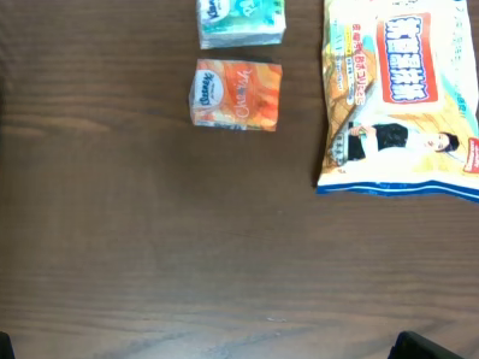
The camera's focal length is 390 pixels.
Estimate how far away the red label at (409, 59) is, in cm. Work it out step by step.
Physical size ~ 4.2 cm
Edge pixels: (379, 62), (431, 57)
Size in the image = sqrt((431 - 379)**2 + (62 - 57)**2) = 52 px
Distance = focal length * physical size / size in the image = 390 * 4.2 / 52 = 31.5 cm
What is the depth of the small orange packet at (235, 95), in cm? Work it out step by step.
Physical size ~ 7.3 cm
Edge pixels: (190, 92), (278, 98)
Size in the image = sqrt((278 - 190)**2 + (98 - 92)**2) = 88 px
Distance = focal length * physical size / size in the image = 390 * 7.3 / 88 = 32.4 cm
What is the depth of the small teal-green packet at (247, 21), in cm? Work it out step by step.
Physical size ~ 7.3 cm
Edge pixels: (199, 24), (284, 20)
Size in the image = sqrt((284 - 199)**2 + (24 - 20)**2) = 85 px
Distance = focal length * physical size / size in the image = 390 * 7.3 / 85 = 33.5 cm
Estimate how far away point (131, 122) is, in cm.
35.7
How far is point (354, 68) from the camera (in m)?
0.322
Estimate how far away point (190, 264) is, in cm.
34.0
